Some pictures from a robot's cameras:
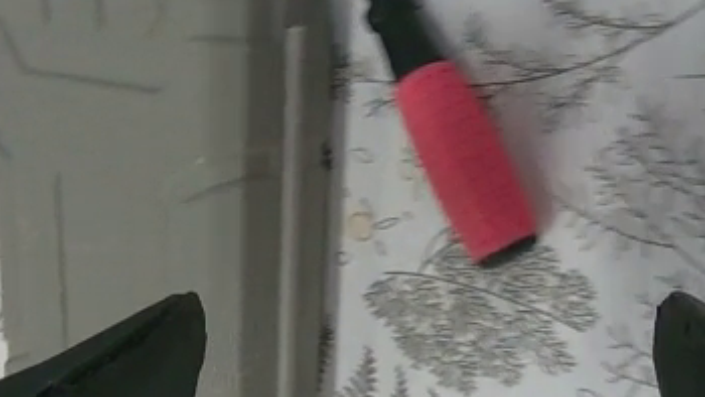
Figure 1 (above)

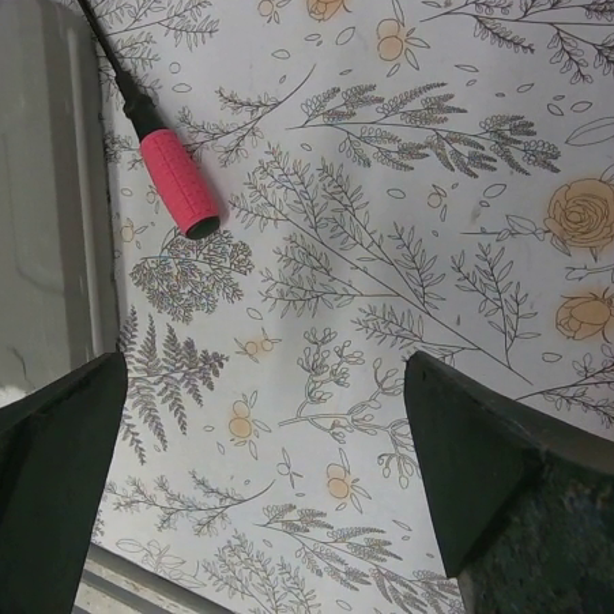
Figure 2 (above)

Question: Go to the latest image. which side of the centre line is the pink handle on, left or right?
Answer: Left.

